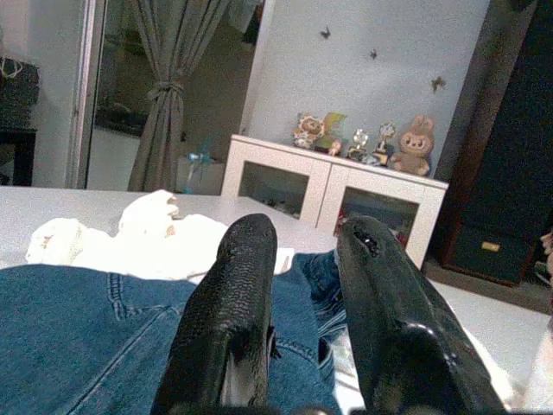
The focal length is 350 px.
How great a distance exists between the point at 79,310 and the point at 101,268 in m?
0.128

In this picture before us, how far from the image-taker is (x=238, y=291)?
0.207ft

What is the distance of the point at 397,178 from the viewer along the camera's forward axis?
1134 millimetres

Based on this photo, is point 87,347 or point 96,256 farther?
point 96,256

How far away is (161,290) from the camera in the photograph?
11.32 inches

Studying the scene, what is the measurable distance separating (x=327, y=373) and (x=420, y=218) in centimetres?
98.5

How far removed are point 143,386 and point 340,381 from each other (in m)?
0.183

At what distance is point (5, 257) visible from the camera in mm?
421

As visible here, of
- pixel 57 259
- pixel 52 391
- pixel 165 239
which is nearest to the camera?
pixel 52 391

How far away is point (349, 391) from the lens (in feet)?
0.980

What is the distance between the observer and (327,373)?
24.8 cm

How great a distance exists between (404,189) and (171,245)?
0.831 meters

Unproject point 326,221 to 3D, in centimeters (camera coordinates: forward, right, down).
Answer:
(120.9, 15.8, 4.4)

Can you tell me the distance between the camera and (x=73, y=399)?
174 mm

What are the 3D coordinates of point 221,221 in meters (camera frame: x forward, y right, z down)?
(0.805, -0.133, 0.029)

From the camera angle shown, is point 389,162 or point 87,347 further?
point 389,162

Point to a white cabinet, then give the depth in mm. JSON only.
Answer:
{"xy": [337, 195], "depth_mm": 1188}

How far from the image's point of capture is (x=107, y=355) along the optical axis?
196 millimetres
